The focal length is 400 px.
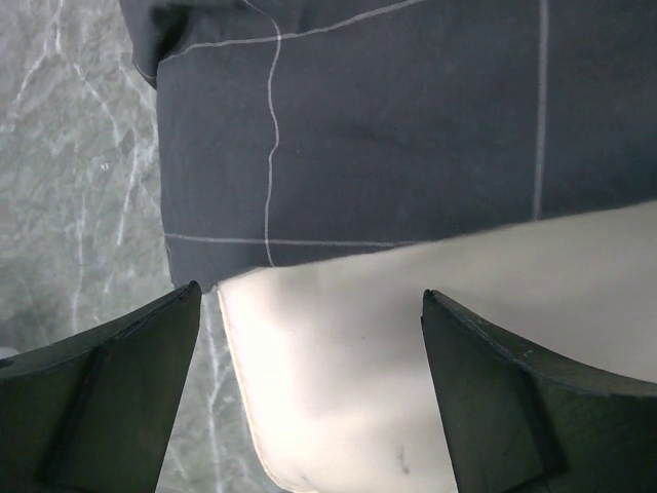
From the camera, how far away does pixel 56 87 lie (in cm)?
34.7

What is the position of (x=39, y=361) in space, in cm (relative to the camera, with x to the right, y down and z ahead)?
(-5.7, 2.2, 7.8)

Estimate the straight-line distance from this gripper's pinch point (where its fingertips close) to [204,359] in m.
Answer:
0.196

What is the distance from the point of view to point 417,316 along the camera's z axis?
172 mm

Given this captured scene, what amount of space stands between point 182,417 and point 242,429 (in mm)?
55

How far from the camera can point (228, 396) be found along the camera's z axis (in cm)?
30.5

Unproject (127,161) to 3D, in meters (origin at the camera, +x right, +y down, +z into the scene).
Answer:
(-0.162, -0.071, 0.325)

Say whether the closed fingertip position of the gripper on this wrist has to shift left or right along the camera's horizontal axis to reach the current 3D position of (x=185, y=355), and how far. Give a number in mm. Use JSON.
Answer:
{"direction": "left", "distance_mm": 42}

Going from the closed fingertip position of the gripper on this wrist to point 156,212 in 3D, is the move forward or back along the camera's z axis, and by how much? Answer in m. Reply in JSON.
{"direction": "forward", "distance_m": 0.169}

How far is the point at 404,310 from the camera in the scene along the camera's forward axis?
174 millimetres

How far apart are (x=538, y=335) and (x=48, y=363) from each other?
0.522 ft

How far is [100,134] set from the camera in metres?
0.333

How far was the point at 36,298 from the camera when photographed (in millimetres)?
368

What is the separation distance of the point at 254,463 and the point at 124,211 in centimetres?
22.4

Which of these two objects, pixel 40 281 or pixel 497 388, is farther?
pixel 40 281

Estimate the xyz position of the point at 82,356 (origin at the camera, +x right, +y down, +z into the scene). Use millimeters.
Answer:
(-50, 22, 82)

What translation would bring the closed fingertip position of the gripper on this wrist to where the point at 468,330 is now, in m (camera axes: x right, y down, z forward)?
(0.042, 0.003, -0.046)

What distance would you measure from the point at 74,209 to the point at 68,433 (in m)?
0.329

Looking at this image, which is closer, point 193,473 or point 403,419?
point 403,419

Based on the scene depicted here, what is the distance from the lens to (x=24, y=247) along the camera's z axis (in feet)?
1.214

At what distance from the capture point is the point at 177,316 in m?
0.126

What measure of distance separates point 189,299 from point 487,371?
9.7 centimetres

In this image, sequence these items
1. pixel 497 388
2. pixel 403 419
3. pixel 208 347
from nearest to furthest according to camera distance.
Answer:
pixel 497 388, pixel 403 419, pixel 208 347

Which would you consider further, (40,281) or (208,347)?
(40,281)

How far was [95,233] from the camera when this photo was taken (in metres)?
0.340

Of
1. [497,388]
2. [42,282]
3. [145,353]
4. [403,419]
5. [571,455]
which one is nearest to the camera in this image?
[571,455]

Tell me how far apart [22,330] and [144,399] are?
365 mm
